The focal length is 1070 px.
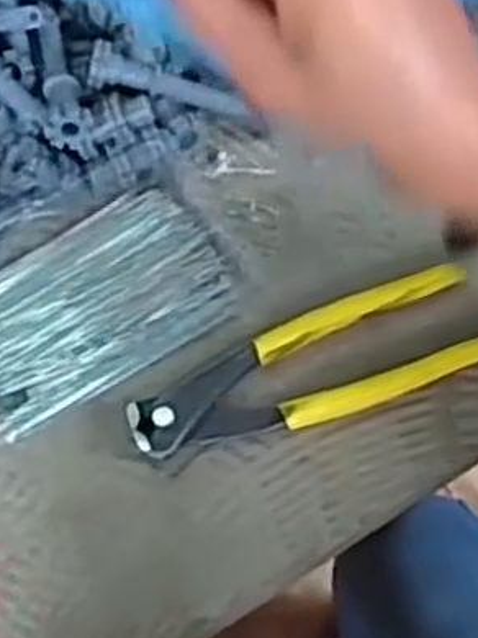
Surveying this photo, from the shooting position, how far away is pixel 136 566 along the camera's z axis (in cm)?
44.4

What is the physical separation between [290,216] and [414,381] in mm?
108

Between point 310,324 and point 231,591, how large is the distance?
0.117 meters

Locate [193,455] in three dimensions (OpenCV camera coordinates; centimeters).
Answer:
(-1.9, 5.8, 45.6)

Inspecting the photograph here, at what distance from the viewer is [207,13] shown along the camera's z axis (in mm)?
322

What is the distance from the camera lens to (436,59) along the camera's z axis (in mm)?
322

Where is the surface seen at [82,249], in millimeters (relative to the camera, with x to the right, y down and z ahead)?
(-72, -32, 504)

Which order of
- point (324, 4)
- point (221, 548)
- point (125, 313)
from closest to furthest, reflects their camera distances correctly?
point (324, 4)
point (221, 548)
point (125, 313)

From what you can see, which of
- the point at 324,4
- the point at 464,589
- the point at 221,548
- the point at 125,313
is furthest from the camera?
the point at 464,589

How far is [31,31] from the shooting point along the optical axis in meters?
0.518

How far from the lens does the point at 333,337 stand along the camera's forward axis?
463mm

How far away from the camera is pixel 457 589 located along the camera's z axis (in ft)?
1.974

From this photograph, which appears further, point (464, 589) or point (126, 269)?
point (464, 589)

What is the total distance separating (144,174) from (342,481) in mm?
171

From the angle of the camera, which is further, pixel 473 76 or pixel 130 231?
pixel 130 231

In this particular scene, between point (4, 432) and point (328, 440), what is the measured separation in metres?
0.140

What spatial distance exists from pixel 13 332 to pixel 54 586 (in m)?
0.117

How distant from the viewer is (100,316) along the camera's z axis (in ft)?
1.619

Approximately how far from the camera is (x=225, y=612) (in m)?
0.431

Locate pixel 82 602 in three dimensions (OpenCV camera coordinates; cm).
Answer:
(-6.3, 11.6, 43.8)

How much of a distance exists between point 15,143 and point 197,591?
0.221 meters

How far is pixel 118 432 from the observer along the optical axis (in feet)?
1.540

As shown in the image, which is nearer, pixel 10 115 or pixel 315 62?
pixel 315 62
